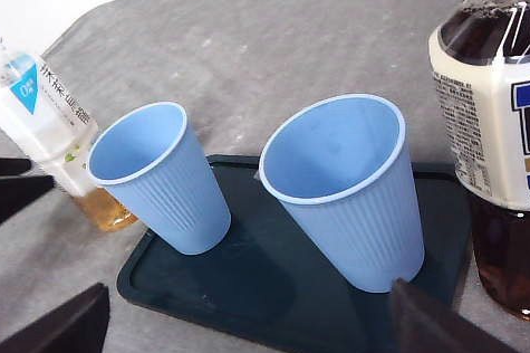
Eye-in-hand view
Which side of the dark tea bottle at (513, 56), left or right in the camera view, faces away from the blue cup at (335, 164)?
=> right
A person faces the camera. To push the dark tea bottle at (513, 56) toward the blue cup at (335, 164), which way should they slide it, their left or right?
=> right
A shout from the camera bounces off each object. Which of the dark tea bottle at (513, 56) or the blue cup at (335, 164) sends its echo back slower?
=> the blue cup
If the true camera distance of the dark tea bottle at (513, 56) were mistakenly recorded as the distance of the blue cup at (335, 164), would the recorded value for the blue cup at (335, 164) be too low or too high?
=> too low
